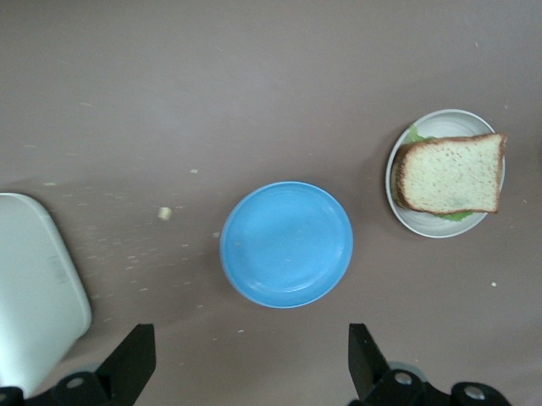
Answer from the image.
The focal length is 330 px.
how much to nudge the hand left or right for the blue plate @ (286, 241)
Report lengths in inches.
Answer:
1.2 inches right.
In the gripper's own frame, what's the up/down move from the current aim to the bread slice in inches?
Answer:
3.1 inches up.
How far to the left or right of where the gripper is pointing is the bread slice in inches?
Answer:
10.0 inches right.
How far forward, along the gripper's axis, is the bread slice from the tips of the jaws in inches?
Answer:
12.4 inches.
